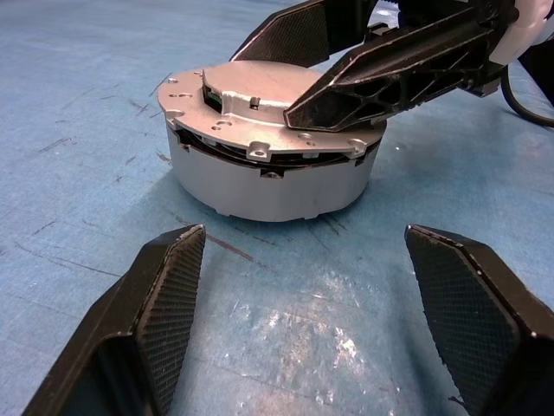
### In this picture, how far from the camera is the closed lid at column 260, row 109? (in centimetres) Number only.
12.0

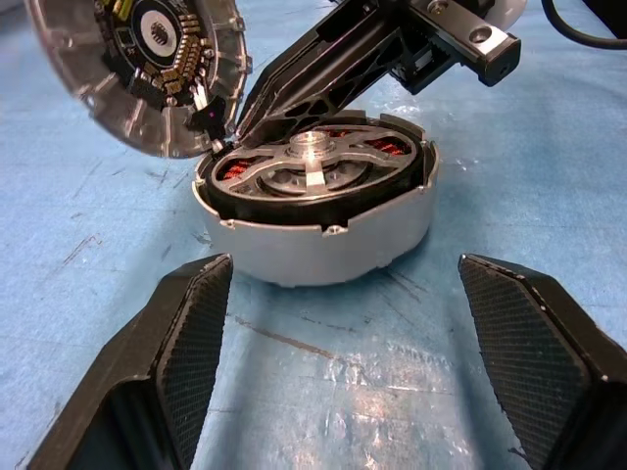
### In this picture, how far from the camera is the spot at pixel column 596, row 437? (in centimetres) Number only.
6.1

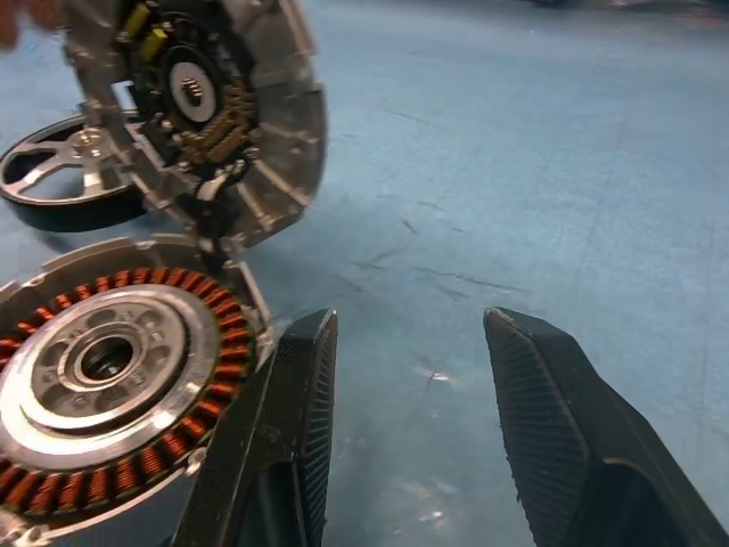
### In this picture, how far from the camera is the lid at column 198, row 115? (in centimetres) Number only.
12.8

